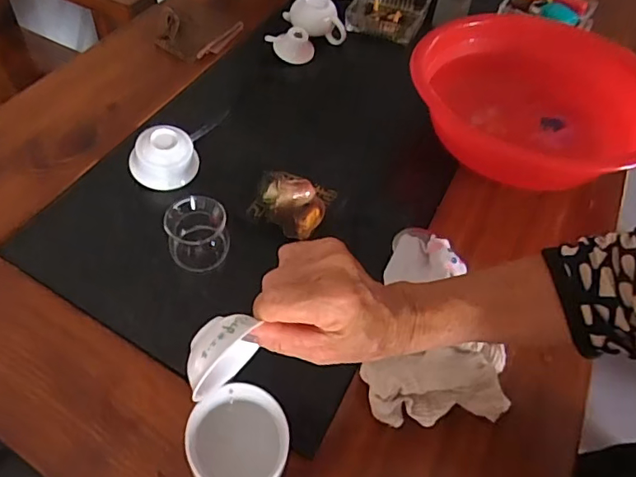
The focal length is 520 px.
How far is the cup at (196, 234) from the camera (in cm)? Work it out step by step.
Endpoints: (197, 195), (197, 273)
Actual size ≈ 8.4 cm
Size in the image = 273 - 195 = 78 px
Depth = focal length * actual size / size in the image = 520 * 8.4 / 78 = 56.0 cm
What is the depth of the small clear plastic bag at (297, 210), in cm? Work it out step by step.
Endpoints: (258, 187), (324, 219)
Actual size ≈ 8.6 cm
Size in the image = sqrt((324 - 258)^2 + (219 - 187)^2) = 73 px
Depth = focal length * actual size / size in the image = 520 * 8.6 / 73 = 61.3 cm
